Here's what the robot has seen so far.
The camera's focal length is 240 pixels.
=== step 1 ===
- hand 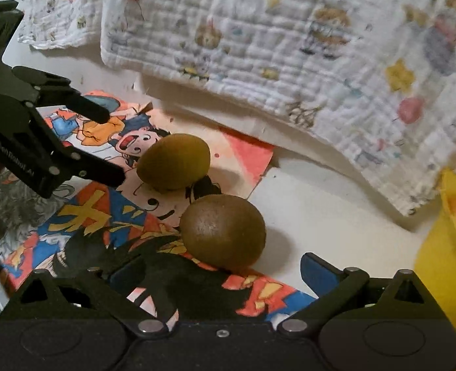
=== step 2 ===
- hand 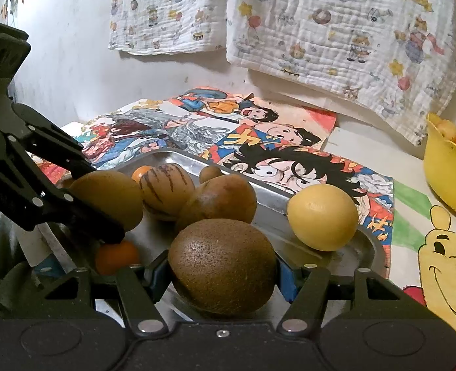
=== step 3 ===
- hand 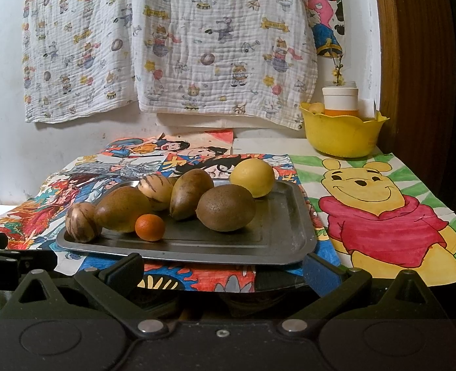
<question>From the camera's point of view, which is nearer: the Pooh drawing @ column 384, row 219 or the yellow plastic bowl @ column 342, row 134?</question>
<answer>The Pooh drawing.</answer>
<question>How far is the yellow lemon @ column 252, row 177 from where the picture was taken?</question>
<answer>12.9 inches.</answer>
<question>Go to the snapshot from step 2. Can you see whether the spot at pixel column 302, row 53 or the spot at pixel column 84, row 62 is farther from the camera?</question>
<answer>The spot at pixel column 84, row 62.</answer>
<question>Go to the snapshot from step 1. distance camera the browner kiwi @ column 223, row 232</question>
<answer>6.4 inches.</answer>
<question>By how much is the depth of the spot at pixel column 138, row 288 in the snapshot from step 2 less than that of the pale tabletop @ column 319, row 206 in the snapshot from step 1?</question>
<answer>7.1 inches.</answer>
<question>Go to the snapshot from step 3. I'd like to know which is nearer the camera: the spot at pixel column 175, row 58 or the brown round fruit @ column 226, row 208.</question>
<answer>The brown round fruit @ column 226, row 208.</answer>
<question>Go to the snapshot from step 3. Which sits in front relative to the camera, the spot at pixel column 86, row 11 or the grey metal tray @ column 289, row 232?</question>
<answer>The grey metal tray @ column 289, row 232.</answer>
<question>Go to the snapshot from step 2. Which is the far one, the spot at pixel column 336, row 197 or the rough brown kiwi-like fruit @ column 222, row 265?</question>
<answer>The spot at pixel column 336, row 197.</answer>
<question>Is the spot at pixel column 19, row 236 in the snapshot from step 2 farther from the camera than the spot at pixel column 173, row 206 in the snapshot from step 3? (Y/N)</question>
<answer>N.</answer>
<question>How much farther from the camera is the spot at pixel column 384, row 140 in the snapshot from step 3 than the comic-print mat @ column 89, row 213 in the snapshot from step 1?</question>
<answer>12.0 inches.</answer>
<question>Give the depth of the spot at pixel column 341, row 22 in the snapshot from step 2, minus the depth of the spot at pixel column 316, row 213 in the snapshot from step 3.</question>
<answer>2.4 inches.</answer>
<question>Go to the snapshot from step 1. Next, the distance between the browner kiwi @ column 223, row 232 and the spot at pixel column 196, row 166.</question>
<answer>3.3 inches.</answer>
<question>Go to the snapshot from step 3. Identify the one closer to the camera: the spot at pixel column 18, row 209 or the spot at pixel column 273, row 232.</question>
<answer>The spot at pixel column 273, row 232.</answer>
